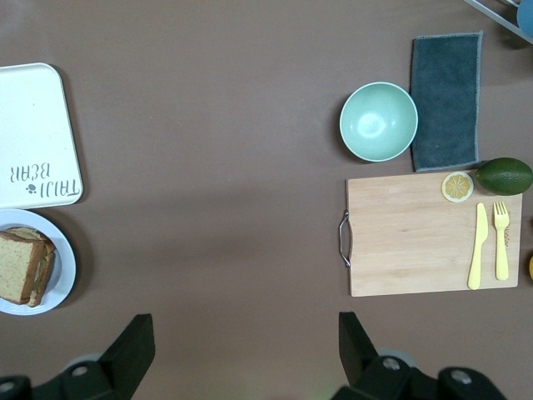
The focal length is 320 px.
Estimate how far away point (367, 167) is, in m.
0.613
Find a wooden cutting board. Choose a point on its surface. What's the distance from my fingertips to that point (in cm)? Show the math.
Where the fingertips would meet: pixel (247, 318), depth ≈ 16.4 cm
Wooden cutting board: pixel (413, 235), depth ≈ 62.0 cm
Forward = object depth - fingertip depth = 62.0 - 16.4 = 45.6 cm
Right of the fingertips ≈ 29.1 cm
Down from the fingertips ≈ 0.7 cm
Straight-line distance = √(forward² + right² + down²) = √(45.6² + 29.1² + 0.7²) = 54.1 cm
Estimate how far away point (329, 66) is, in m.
0.584
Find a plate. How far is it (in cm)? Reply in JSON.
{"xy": [60, 285], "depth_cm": 63.9}
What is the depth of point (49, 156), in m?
0.624
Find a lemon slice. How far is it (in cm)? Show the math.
Pixel: (458, 185)
Edge pixels: (441, 187), (473, 187)
Apparent size = 473 - 441 = 32 px
True size ≈ 5.9 cm
Distance = focal length × true size / apparent size = 320 × 5.9 / 32 = 59.0 cm
